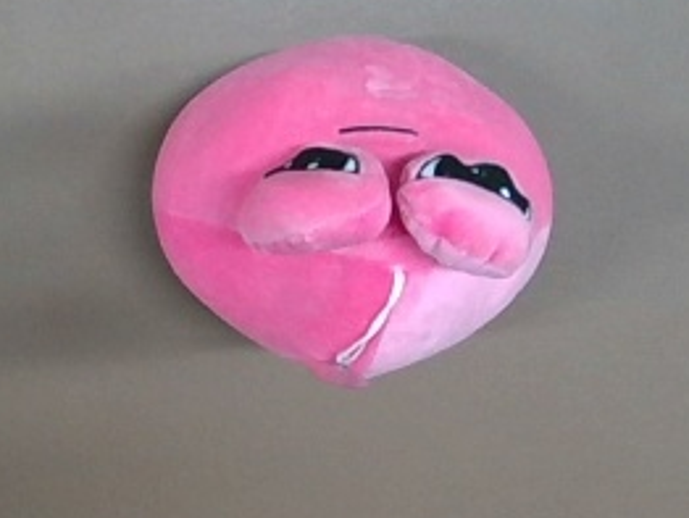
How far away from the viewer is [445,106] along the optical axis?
1.499 feet

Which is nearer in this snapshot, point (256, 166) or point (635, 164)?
point (256, 166)

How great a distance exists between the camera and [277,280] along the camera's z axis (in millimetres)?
437

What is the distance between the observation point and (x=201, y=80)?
53.6cm

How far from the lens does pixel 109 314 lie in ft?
1.85

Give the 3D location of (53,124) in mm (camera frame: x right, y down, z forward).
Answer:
(-156, -72, 533)

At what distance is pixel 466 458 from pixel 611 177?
0.594ft

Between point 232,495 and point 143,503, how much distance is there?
0.05m

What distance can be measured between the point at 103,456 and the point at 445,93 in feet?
0.96

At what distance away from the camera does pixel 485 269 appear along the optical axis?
39.2 centimetres

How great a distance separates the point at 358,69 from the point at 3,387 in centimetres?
28.1

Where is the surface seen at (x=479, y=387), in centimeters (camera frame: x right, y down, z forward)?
(7.6, 7.4, 59.8)

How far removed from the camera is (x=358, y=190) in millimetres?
373

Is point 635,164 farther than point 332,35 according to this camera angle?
Yes

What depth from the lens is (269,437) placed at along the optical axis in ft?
1.95

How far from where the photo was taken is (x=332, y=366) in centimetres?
46.1

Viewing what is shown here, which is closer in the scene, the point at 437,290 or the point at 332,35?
the point at 437,290

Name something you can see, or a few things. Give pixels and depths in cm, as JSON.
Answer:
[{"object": "toy", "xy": [356, 214], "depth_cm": 37.0}]
